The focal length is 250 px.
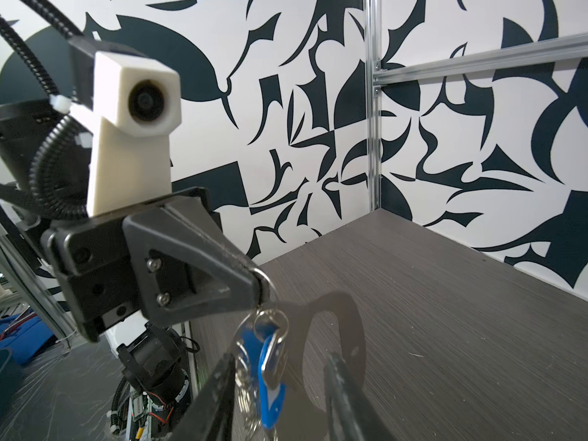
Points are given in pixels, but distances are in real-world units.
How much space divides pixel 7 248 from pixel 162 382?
44.6 cm

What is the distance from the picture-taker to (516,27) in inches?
19.02

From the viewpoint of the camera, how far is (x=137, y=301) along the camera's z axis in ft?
0.49

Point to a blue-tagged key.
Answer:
(269,377)

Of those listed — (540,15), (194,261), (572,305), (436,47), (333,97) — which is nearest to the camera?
(194,261)

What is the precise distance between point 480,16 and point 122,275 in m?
0.74

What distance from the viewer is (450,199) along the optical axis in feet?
2.33

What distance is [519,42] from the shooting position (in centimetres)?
48.7

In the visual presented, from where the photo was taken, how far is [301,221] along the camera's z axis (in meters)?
0.86

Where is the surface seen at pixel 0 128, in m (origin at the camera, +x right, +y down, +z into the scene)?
(-0.181, -0.053, 0.142)

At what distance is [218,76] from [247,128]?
0.429ft

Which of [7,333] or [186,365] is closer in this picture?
[186,365]

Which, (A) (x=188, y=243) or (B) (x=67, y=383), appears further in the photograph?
(B) (x=67, y=383)

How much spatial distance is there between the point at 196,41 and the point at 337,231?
0.62m

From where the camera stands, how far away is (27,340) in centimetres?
58.4

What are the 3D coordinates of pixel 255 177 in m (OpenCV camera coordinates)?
(-0.118, -0.119, 0.729)

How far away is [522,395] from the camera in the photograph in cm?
38.2

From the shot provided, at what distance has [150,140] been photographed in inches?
5.50
